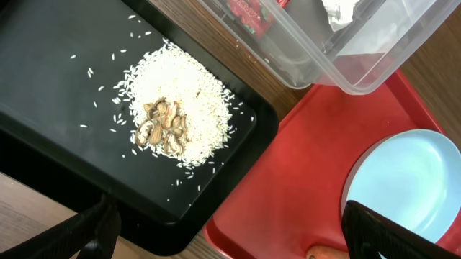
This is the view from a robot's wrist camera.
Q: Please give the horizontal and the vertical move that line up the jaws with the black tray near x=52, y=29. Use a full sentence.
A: The gripper is lined up with the black tray near x=52, y=29 once it moves 16.3 cm to the left and 6.2 cm up.
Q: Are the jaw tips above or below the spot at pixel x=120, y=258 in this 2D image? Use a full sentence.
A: In the 2D image, the jaw tips are above the spot at pixel x=120, y=258.
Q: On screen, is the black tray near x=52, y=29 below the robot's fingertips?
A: Nope.
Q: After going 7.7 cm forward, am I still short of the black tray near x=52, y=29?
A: yep
